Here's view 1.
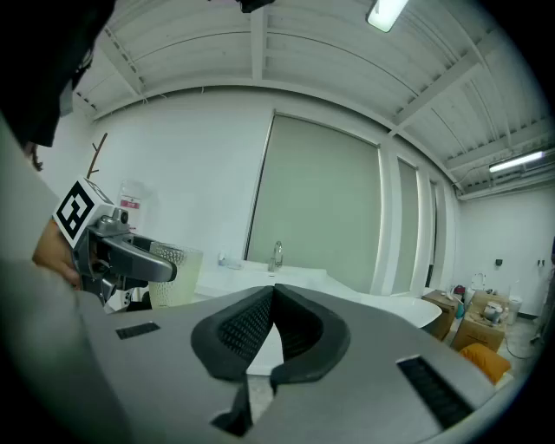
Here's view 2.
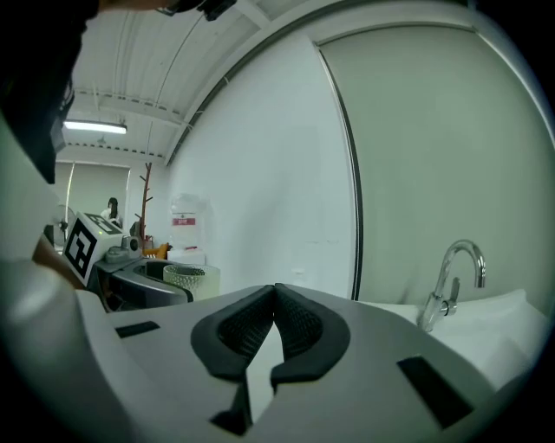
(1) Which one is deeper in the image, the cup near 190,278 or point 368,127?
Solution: Point 368,127.
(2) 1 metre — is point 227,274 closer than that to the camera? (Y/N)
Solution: Y.
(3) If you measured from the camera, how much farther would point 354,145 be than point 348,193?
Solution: 0.10 metres.
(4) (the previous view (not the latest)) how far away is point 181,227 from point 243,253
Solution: 0.60 metres.
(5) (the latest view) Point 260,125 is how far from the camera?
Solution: 0.63 metres.
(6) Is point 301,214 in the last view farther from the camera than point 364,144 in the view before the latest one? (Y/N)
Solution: N.
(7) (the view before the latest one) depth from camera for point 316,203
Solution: 1.28 metres.
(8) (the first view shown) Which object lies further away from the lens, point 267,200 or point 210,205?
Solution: Point 267,200.
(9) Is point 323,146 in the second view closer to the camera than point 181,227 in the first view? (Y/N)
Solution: Y.
